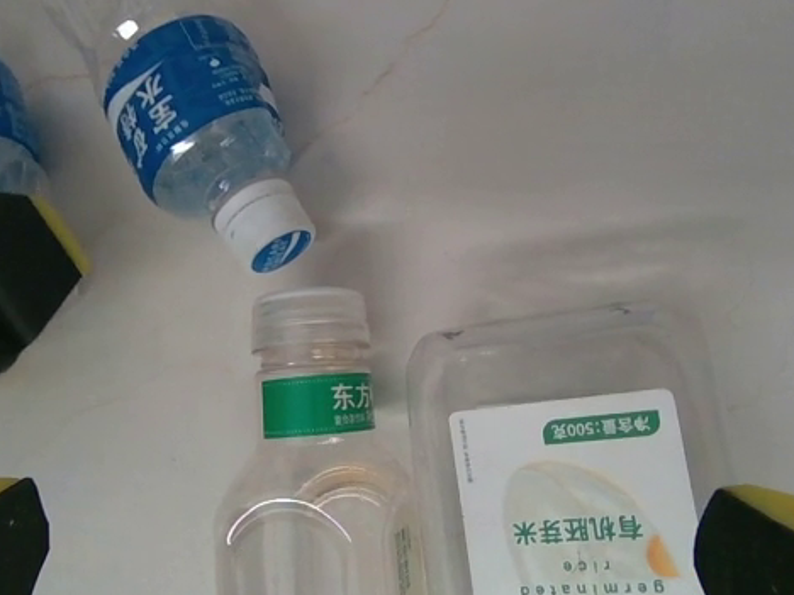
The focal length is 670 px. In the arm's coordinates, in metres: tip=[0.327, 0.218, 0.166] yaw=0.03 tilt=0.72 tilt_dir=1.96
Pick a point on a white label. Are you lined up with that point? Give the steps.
White label: at (567, 499)
Where the gripper would land, going straight down: (475, 464)
Error right in the picture ≈ 0.025 m
Error up in the picture ≈ -0.009 m
Picture right, in the arm's axes = (cos(yaw), sin(yaw)) = (cos(0.03), sin(0.03)) = (1.000, 0.030)
Picture up, in the arm's axes = (-sin(yaw), cos(yaw)) = (-0.030, 1.000)
Move = error right * picture right + error up * picture up = 0.025 * (1.000, 0.030) + (-0.009) * (-0.030, 1.000) = (0.025, -0.008) m
Target = tip + move = (0.327, 0.218) + (0.025, -0.008) = (0.352, 0.210) m
Length of the move = sqrt(0.025^2 + (-0.008)^2) = 0.026 m
Lined up (within 0.02 m)? 0.026 >= 0.02, so no
